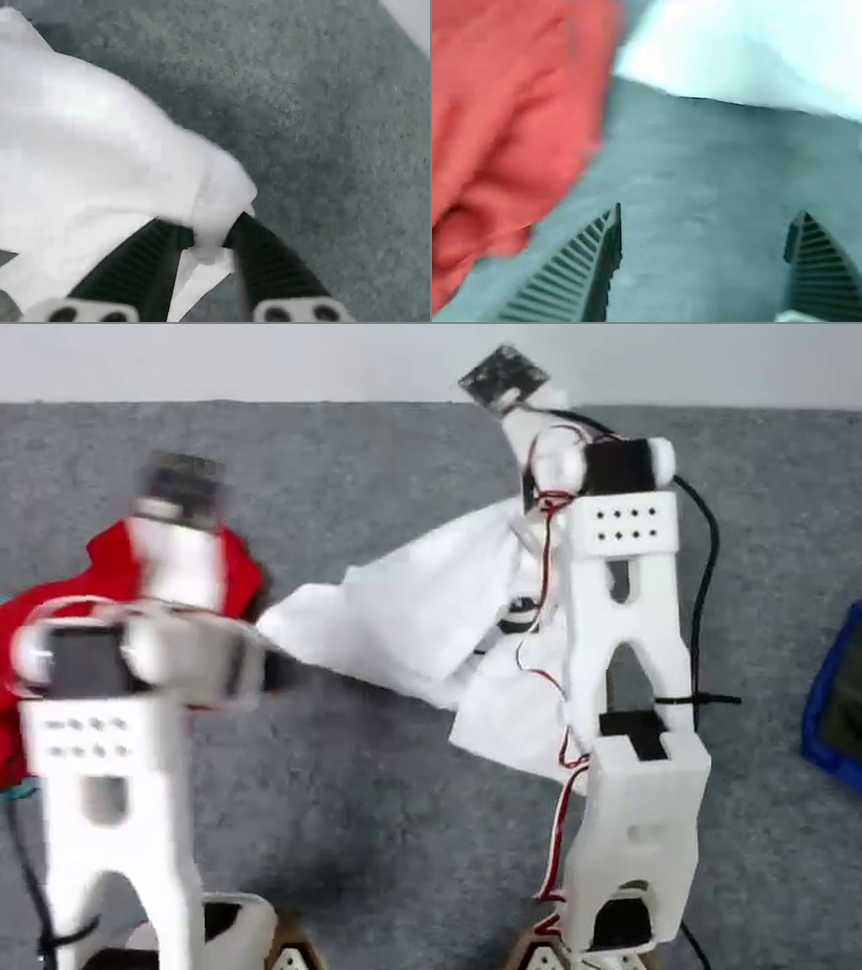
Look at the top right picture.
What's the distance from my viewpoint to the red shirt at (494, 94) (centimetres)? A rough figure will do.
approximately 25 cm
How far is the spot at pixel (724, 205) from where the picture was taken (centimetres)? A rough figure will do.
approximately 26 cm
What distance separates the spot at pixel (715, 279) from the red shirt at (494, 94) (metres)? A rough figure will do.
approximately 0.20 m
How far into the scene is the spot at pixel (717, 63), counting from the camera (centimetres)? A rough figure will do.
approximately 24 cm
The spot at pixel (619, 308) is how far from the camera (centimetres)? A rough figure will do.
approximately 27 cm
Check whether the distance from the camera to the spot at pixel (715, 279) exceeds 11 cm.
yes
